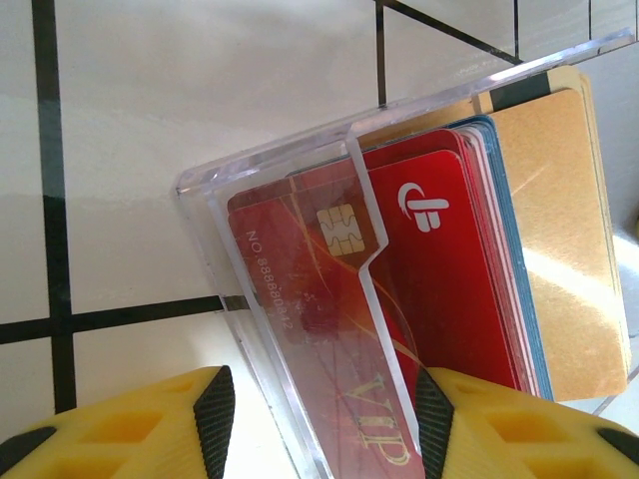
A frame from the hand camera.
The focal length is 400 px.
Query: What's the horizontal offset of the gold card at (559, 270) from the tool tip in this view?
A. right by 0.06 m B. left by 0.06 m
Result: A. right by 0.06 m
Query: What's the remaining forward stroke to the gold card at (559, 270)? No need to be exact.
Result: 0.02 m
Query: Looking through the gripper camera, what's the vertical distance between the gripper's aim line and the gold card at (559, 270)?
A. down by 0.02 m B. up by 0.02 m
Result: B. up by 0.02 m
